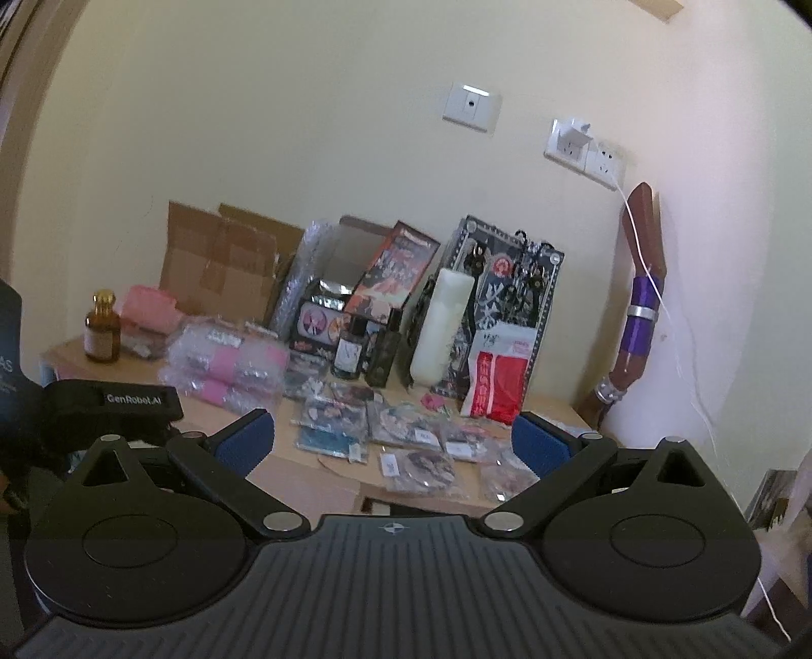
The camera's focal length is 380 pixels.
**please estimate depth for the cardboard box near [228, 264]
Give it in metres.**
0.588 metres

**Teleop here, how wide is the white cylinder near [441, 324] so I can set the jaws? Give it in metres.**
0.053 metres

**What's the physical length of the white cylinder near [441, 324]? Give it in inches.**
7.3 inches

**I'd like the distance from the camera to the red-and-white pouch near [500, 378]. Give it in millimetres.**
568 millimetres

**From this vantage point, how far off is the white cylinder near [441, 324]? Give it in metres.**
0.568 metres

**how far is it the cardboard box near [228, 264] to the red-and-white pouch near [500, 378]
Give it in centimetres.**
48.0 centimetres

